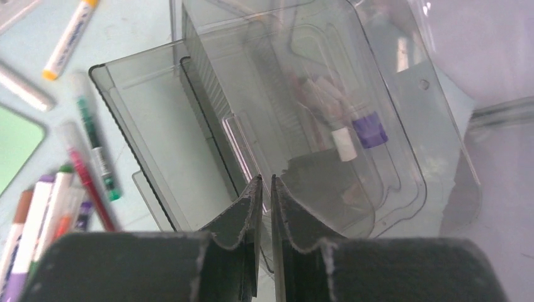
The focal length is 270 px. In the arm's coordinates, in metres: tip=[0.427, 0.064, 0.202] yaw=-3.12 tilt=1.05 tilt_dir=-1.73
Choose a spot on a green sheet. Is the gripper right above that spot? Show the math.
Green sheet: pixel (21, 132)
Spot straight below the gripper: (219, 184)
Gap right in the picture ~ -0.198 m
Gap up in the picture ~ 0.050 m
Picture right, in the arm's axes = (cos(yaw), sin(yaw)) = (cos(-3.12), sin(-3.12)) = (-1.000, -0.022)
Picture up, in the arm's axes = (-sin(yaw), cos(yaw)) = (0.022, -1.000)
Move = gap right * picture right + gap up * picture up = -0.198 * (-1.000, -0.022) + 0.050 * (0.022, -1.000) = (0.199, -0.046) m
New position = tip + move = (0.427, 0.064) + (0.199, -0.046) = (0.626, 0.018) m
Distance to move = sqrt(0.199**2 + (-0.046)**2) = 0.204 m
Lined up (within 0.02 m)? 0.204 >= 0.02, so no
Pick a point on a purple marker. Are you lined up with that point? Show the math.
Purple marker: pixel (45, 184)
Spot straight below the gripper: (219, 184)
Gap right in the picture ~ -0.171 m
Gap up in the picture ~ 0.000 m
Picture right, in the arm's axes = (cos(yaw), sin(yaw)) = (cos(-3.12), sin(-3.12)) = (-1.000, -0.022)
Picture up, in the arm's axes = (-sin(yaw), cos(yaw)) = (0.022, -1.000)
Move = gap right * picture right + gap up * picture up = -0.171 * (-1.000, -0.022) + 0.000 * (0.022, -1.000) = (0.171, 0.004) m
New position = tip + move = (0.427, 0.064) + (0.171, 0.004) = (0.598, 0.068) m
Distance to move = sqrt(0.171**2 + 0.004**2) = 0.171 m
Lined up (within 0.02 m)? 0.171 >= 0.02, so no
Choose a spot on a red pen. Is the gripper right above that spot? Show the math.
Red pen: pixel (69, 129)
Spot straight below the gripper: (219, 184)
Gap right in the picture ~ -0.158 m
Gap up in the picture ~ 0.056 m
Picture right, in the arm's axes = (cos(yaw), sin(yaw)) = (cos(-3.12), sin(-3.12)) = (-1.000, -0.022)
Picture up, in the arm's axes = (-sin(yaw), cos(yaw)) = (0.022, -1.000)
Move = gap right * picture right + gap up * picture up = -0.158 * (-1.000, -0.022) + 0.056 * (0.022, -1.000) = (0.159, -0.053) m
New position = tip + move = (0.427, 0.064) + (0.159, -0.053) = (0.586, 0.011) m
Distance to move = sqrt(0.159**2 + (-0.053)**2) = 0.168 m
Lined up (within 0.02 m)? 0.168 >= 0.02, so no
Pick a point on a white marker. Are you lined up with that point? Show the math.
White marker: pixel (56, 64)
Spot straight below the gripper: (219, 184)
Gap right in the picture ~ -0.172 m
Gap up in the picture ~ 0.122 m
Picture right, in the arm's axes = (cos(yaw), sin(yaw)) = (cos(-3.12), sin(-3.12)) = (-1.000, -0.022)
Picture up, in the arm's axes = (-sin(yaw), cos(yaw)) = (0.022, -1.000)
Move = gap right * picture right + gap up * picture up = -0.172 * (-1.000, -0.022) + 0.122 * (0.022, -1.000) = (0.175, -0.118) m
New position = tip + move = (0.427, 0.064) + (0.175, -0.118) = (0.602, -0.054) m
Distance to move = sqrt(0.175**2 + (-0.118)**2) = 0.211 m
Lined up (within 0.02 m)? 0.211 >= 0.02, so no
